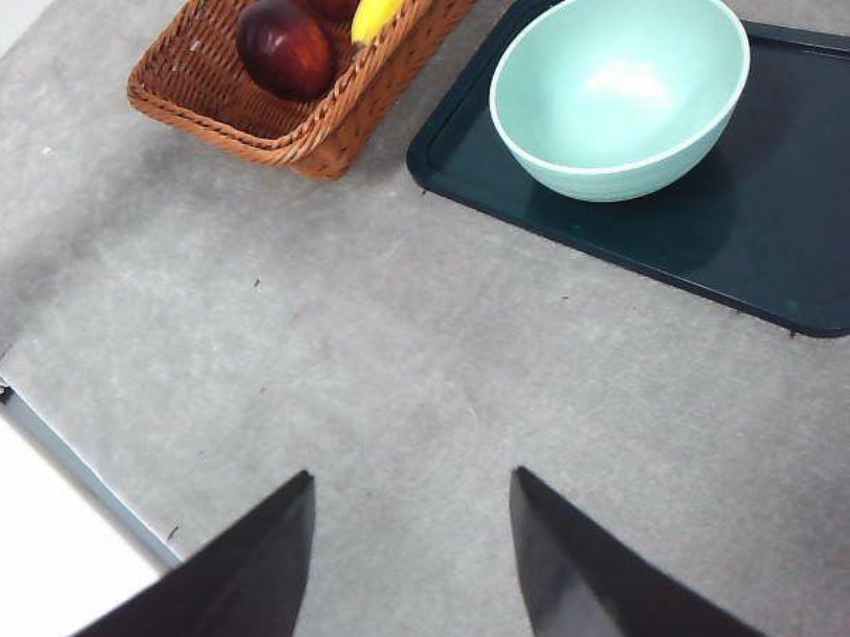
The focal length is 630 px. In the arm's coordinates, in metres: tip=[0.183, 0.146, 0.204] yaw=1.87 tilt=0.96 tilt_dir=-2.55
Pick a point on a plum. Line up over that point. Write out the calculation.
Plum: pixel (285, 47)
Where the gripper would land: (574, 610)
Error right in the image ≈ -0.130 m
Error up in the image ≈ 0.334 m
Image right, in the arm's axes = (cos(yaw), sin(yaw)) = (cos(1.87), sin(1.87)) = (-0.295, 0.956)
Image up, in the arm's axes = (-sin(yaw), cos(yaw)) = (-0.956, -0.295)
Move = error right × image right + error up × image up = -0.130 × (-0.295, 0.956) + 0.334 × (-0.956, -0.295) = (-0.281, -0.223) m
Goal = tip + move = (0.183, 0.146) + (-0.281, -0.223) = (-0.098, -0.077) m
Length of the move = √((-0.281)² + (-0.223)²) = 0.359 m
Lined up before the move (within 0.02 m)? 0.359 ≥ 0.02, so no
